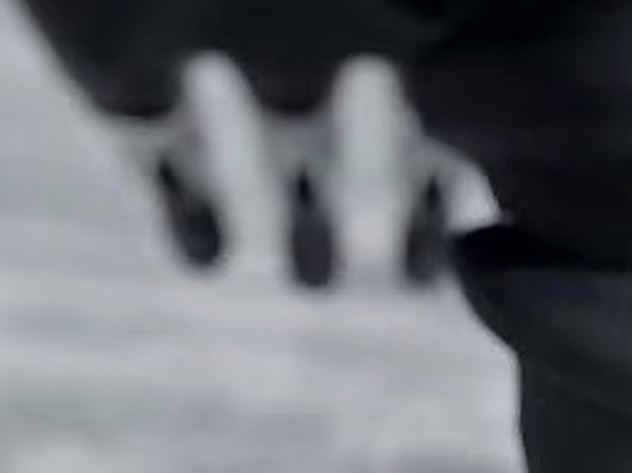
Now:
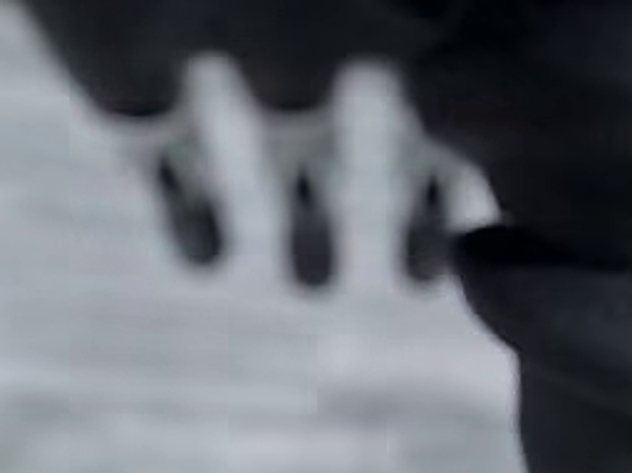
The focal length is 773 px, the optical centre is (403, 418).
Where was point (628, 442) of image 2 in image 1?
on the gripper
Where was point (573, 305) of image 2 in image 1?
on the gripper
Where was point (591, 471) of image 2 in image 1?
on the gripper
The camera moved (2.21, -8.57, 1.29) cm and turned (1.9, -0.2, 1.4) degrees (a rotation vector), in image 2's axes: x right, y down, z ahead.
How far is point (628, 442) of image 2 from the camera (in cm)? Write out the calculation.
Match in image 1: it moves with the camera, so can't triangulate
Depth ≈ 8.8 cm
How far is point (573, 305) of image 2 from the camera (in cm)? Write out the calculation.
Match in image 1: it moves with the camera, so can't triangulate
Depth ≈ 8.1 cm
